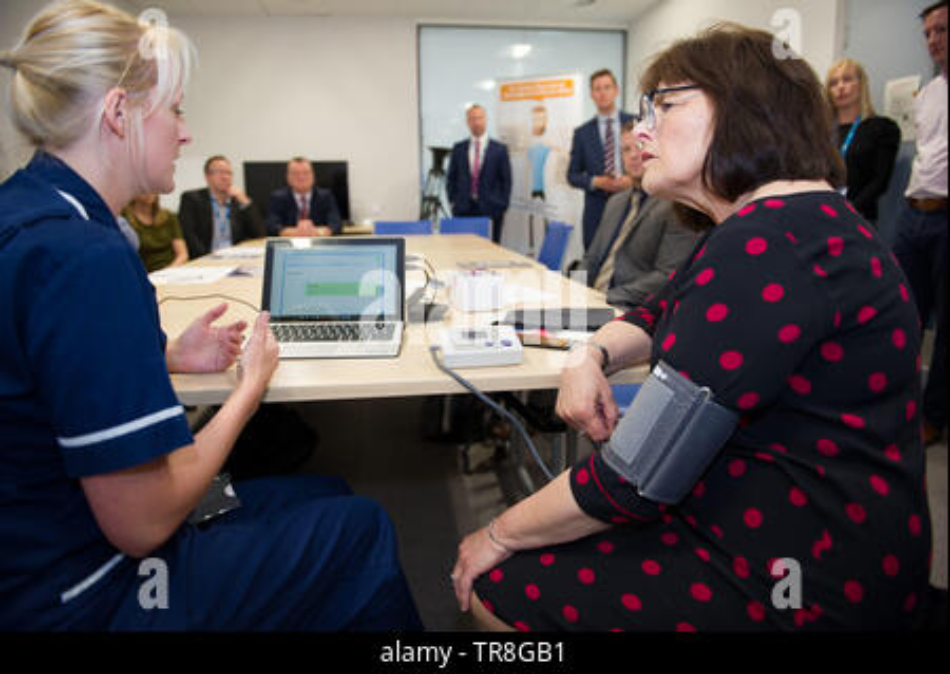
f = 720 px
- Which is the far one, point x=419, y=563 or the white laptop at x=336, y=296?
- Point x=419, y=563
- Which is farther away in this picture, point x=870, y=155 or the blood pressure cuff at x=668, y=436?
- Point x=870, y=155
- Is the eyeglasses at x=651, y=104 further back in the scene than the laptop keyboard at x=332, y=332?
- No
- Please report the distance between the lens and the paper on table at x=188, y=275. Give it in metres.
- ~2.54 meters
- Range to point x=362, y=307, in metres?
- ~1.54 meters
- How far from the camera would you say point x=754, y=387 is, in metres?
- ~0.90 meters
